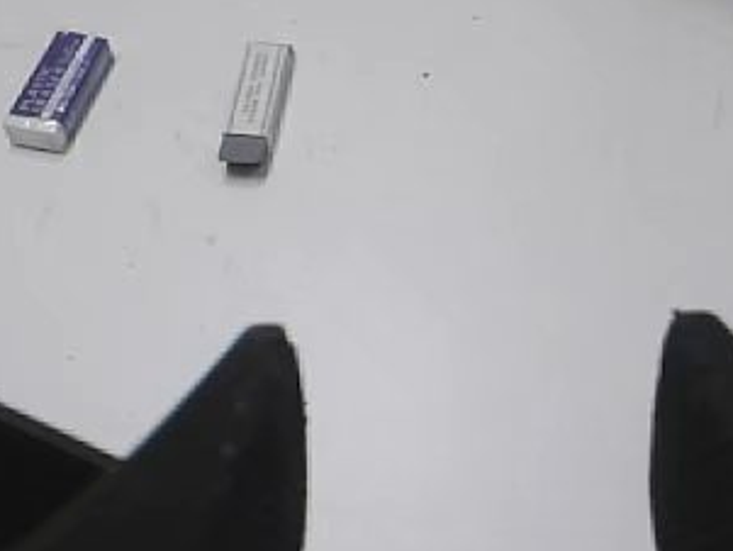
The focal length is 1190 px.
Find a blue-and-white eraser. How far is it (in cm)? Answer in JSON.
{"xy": [49, 108], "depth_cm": 41.6}
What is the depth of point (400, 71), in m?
0.446
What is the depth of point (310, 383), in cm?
36.6
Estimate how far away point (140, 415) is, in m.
0.358
